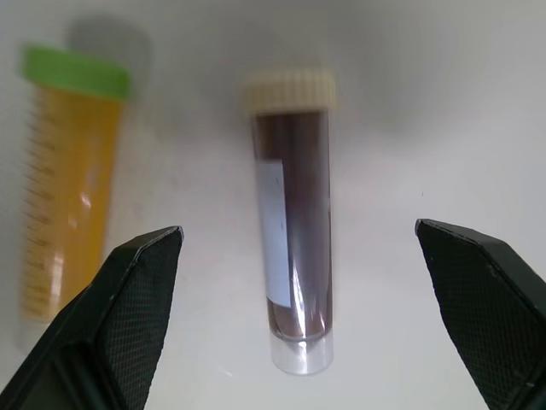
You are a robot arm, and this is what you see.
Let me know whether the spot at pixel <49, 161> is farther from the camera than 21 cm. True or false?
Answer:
False.
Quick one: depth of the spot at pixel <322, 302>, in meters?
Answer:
I'd estimate 0.135 m.
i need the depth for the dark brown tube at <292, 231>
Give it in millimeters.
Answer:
122 mm or so.
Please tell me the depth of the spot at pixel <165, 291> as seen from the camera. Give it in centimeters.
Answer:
8.5 cm, roughly.
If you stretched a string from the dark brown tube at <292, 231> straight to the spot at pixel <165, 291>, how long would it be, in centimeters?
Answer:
Roughly 5.2 cm.
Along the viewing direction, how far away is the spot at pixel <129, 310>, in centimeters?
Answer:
The camera is 6.6 cm from the spot at pixel <129, 310>.
